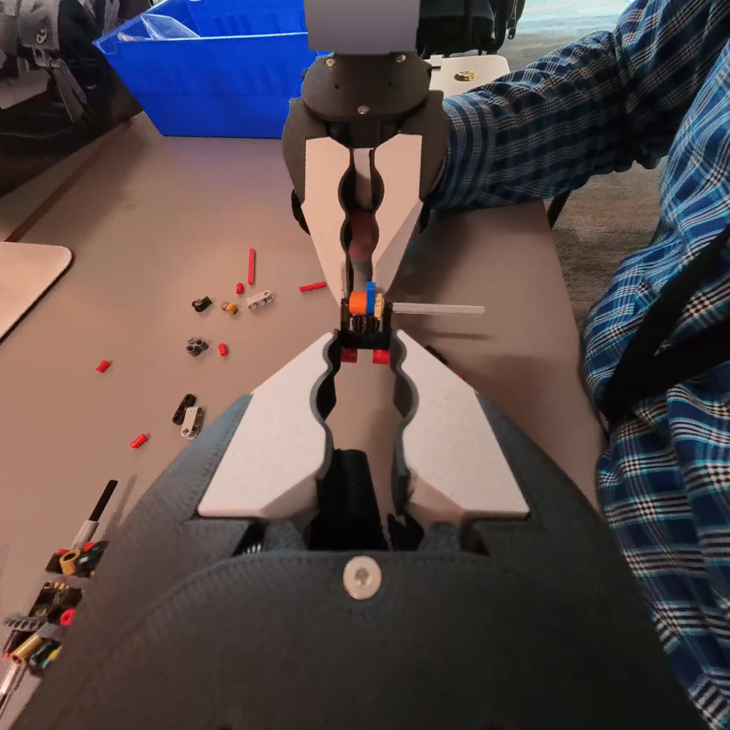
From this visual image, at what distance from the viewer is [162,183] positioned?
1.274ft

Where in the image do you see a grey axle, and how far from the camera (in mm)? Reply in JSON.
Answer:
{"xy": [438, 310], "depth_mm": 163}

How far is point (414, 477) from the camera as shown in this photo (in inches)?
2.73

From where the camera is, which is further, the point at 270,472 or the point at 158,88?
the point at 158,88

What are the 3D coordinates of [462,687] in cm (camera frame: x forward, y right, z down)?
(3.9, 1.2, 4.1)

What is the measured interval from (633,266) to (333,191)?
212 mm

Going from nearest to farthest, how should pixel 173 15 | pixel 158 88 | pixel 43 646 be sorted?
pixel 43 646, pixel 158 88, pixel 173 15

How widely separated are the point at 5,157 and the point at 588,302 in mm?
1501

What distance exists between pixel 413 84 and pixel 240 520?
0.220 meters

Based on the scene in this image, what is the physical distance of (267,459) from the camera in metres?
0.073

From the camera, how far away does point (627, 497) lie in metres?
0.148

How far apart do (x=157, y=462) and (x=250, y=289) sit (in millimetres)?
159

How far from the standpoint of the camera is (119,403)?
23.5cm

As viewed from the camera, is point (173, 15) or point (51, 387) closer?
point (51, 387)

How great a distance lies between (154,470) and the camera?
207 mm

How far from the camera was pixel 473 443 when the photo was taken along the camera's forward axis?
0.077 m

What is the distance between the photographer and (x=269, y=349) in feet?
0.816

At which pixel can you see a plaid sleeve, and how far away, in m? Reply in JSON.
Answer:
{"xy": [553, 130], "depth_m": 0.269}

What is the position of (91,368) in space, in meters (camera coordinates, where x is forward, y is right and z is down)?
(0.255, -0.228, 0.003)

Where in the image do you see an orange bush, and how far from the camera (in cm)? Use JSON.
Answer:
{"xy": [357, 302], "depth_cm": 14.4}
